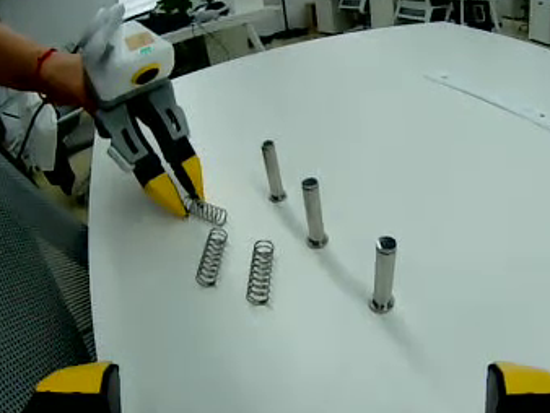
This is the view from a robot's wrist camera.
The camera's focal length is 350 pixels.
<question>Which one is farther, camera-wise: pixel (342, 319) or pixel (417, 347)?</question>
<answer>pixel (342, 319)</answer>
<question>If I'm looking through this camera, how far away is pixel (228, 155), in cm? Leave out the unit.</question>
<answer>41.8</answer>
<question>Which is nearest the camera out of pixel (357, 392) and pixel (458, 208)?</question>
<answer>pixel (357, 392)</answer>
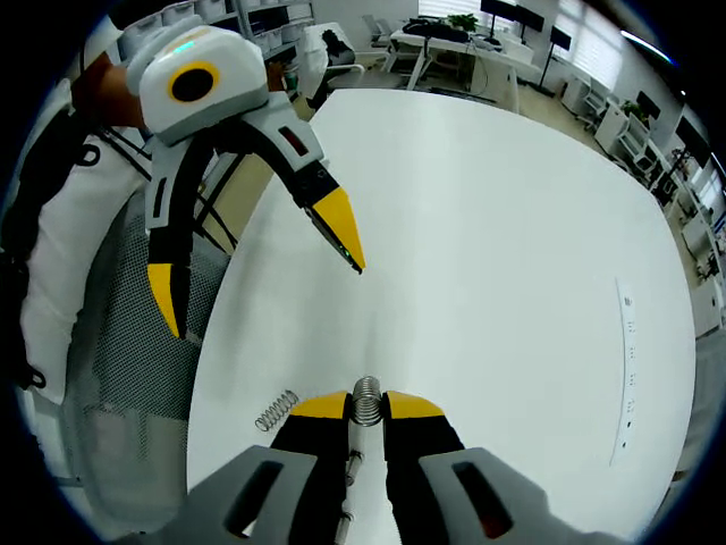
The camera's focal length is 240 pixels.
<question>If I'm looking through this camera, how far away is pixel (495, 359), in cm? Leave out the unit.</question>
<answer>20.5</answer>
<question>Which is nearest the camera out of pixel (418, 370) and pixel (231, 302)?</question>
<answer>pixel (418, 370)</answer>
